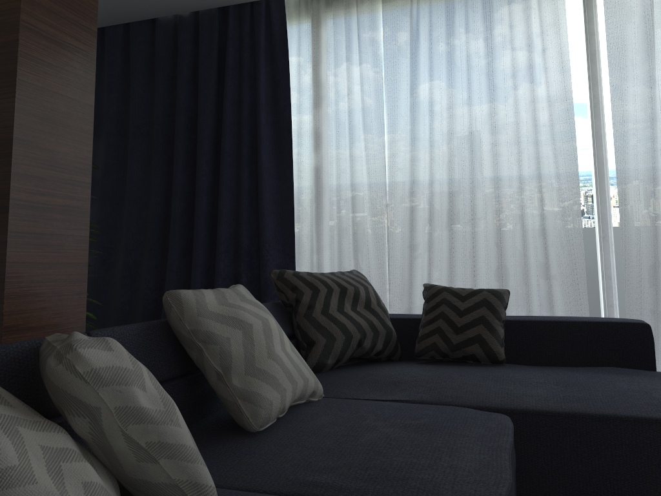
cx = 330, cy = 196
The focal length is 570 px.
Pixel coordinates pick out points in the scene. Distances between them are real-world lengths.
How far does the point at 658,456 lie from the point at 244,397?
1224 millimetres

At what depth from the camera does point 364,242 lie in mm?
3576

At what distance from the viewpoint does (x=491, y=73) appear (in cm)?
339

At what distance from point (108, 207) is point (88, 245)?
1.49m

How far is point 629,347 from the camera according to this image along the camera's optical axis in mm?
2470

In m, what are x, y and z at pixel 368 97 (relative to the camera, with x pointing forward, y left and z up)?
(3.67, -0.24, 0.64)

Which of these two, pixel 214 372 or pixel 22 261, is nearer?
pixel 214 372

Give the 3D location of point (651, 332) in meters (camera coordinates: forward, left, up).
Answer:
(2.45, -1.38, -0.58)

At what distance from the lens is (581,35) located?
11.1ft

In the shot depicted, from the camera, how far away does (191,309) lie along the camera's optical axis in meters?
1.60

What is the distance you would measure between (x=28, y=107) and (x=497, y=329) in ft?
7.30

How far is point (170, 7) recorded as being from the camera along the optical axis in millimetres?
3962

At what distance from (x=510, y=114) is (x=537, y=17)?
597 mm

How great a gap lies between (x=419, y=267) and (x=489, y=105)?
105 cm

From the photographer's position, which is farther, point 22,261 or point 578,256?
point 578,256

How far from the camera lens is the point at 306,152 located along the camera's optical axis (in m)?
3.78

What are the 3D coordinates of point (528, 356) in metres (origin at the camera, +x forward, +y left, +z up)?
(2.59, -0.90, -0.72)

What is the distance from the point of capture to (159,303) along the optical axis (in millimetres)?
3933

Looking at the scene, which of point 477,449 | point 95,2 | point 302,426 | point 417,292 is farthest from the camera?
point 417,292

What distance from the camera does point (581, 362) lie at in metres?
2.52

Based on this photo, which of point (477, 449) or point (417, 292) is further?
point (417, 292)

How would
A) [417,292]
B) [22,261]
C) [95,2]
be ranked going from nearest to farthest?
[22,261] → [95,2] → [417,292]

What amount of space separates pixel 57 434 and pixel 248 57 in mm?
3301
